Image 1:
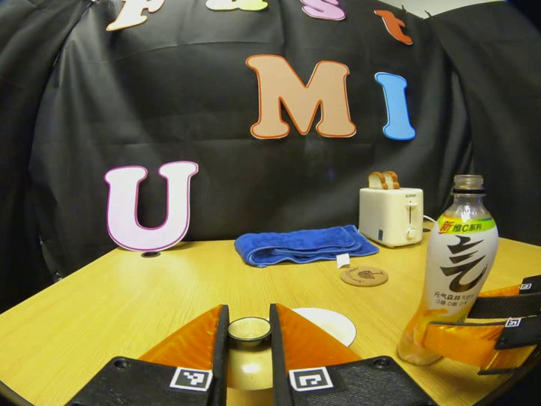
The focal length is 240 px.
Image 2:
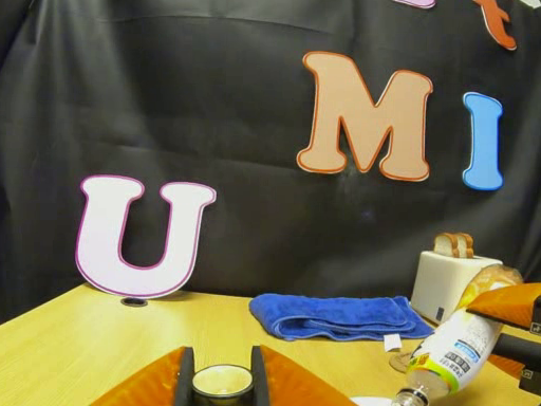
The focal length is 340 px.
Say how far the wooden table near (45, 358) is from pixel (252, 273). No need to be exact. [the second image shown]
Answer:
46 centimeters
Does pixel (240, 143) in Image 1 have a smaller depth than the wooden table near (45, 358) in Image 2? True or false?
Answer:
false
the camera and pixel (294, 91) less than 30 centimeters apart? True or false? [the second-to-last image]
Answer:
false
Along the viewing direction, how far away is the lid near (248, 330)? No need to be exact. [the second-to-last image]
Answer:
12 centimeters
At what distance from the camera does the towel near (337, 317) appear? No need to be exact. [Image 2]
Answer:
53 centimeters
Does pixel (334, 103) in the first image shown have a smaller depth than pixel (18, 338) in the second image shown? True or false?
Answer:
false
